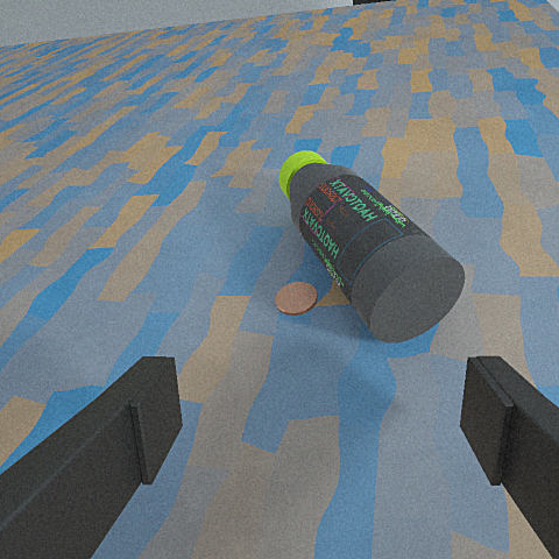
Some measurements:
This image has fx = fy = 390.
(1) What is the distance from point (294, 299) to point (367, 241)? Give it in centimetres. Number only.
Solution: 5
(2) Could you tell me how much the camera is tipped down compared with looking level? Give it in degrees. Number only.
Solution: 42
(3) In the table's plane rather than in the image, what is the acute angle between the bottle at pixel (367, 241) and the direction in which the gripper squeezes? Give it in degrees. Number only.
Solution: 66
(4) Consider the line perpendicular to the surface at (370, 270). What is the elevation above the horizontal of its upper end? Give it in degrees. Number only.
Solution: 47
